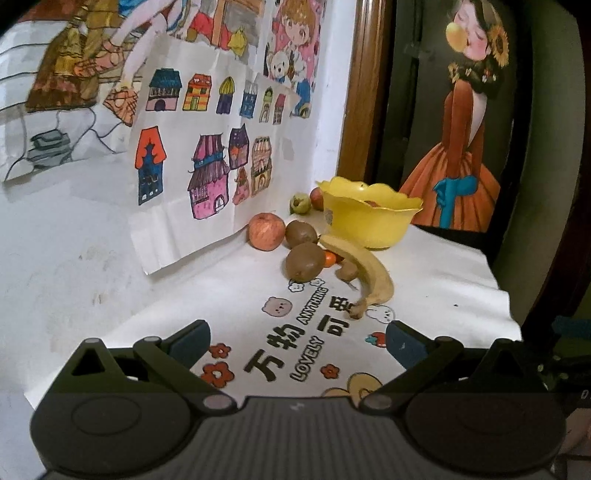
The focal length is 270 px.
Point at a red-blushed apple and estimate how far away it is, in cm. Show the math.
Pixel: (266, 230)
Endpoints: (262, 251), (269, 212)
Apparent size = sqrt((269 - 262)^2 + (251 - 212)^2) = 40 px
Actual size ≈ 6.7 cm
Depth = focal length * actual size / apparent size = 270 * 6.7 / 40 = 45.2 cm
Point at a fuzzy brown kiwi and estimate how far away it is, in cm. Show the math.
Pixel: (304, 260)
Endpoints: (290, 280), (318, 245)
Apparent size = sqrt((318 - 290)^2 + (280 - 245)^2) = 45 px
Actual size ≈ 6.6 cm
Depth = focal length * actual size / apparent size = 270 * 6.6 / 45 = 39.6 cm
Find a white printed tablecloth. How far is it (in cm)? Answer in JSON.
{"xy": [436, 280], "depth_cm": 44.3}
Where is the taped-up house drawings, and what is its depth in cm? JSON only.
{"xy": [207, 173], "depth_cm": 34.1}
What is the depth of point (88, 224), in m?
0.198
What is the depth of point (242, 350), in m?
0.260
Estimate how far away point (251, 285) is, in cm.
36.8
